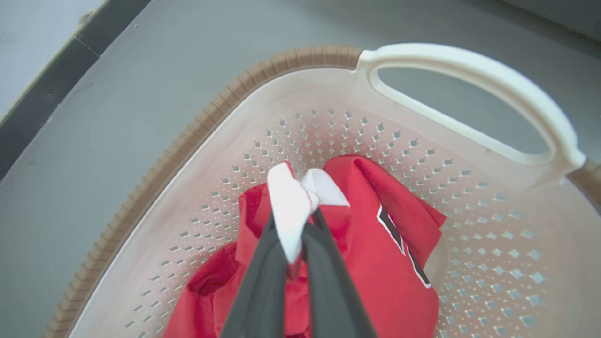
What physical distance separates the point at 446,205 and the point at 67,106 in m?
0.61

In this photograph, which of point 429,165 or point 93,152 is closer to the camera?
point 429,165

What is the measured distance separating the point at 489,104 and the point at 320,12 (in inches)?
11.59

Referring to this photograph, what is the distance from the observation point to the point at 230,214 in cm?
22.2

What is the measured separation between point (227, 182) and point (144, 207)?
6.7 cm

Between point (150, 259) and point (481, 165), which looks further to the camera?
point (150, 259)

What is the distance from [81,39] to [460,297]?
2.141 ft

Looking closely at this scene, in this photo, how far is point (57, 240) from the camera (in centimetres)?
34.0

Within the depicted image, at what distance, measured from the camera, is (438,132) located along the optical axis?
0.14 meters

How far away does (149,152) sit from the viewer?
13.94 inches

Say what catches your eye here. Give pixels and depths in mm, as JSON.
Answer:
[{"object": "red clothing", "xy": [375, 253], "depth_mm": 157}]

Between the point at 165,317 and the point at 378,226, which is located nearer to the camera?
the point at 378,226

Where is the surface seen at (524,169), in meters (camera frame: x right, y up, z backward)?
(0.126, 0.005, -0.122)

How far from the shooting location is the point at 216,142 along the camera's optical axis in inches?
6.49

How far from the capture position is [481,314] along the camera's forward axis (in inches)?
6.09

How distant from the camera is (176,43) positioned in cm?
39.5

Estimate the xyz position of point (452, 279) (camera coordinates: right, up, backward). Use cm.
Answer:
(13.3, -8.7, -19.3)

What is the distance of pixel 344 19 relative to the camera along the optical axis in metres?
0.36
